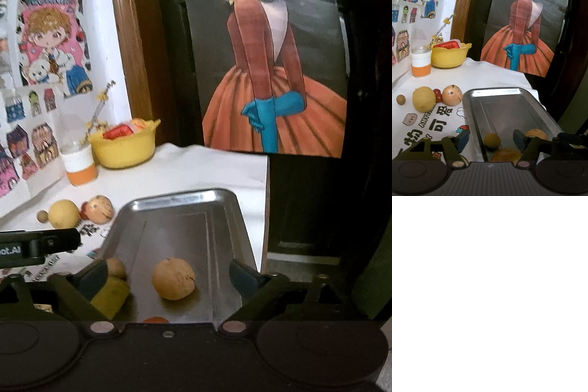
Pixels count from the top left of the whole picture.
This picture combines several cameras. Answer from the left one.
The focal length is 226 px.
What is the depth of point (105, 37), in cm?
57.1
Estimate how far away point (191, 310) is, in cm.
21.9
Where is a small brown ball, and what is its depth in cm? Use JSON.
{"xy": [115, 267], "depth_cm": 26.8}
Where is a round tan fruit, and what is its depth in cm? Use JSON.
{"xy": [173, 278], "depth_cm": 22.2}
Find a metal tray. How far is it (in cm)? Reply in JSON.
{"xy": [222, 217], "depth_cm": 34.5}
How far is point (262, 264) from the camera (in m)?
0.265
